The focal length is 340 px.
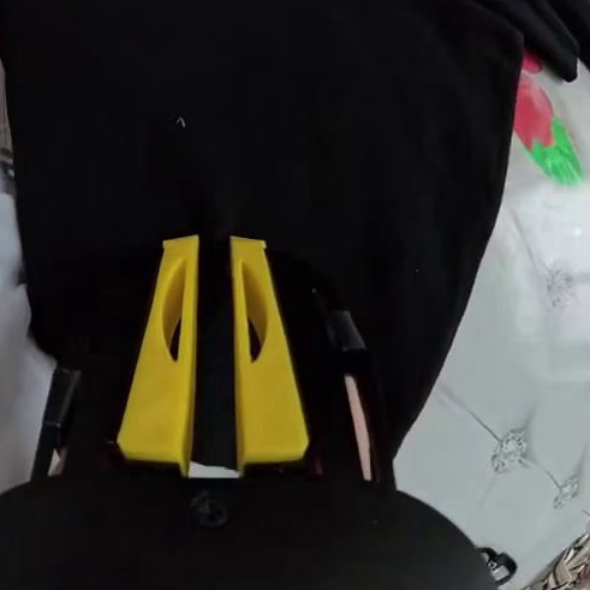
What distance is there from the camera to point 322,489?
54 mm

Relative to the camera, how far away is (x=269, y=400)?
72 millimetres

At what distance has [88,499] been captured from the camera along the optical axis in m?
0.043

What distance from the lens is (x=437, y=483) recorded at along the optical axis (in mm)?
206

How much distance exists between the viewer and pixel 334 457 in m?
0.064

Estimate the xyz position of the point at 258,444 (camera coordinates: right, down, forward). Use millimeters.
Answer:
(-6, 30, 64)

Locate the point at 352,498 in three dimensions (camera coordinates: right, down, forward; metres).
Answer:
(0.012, 0.035, 0.054)

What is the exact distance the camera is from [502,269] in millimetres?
209

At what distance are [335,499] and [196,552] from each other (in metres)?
0.024

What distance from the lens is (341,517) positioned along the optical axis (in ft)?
0.168

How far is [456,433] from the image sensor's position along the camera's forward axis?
0.206 m

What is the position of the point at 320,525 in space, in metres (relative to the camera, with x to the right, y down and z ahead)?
(0.006, 0.037, 0.049)

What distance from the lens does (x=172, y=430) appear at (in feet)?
0.203
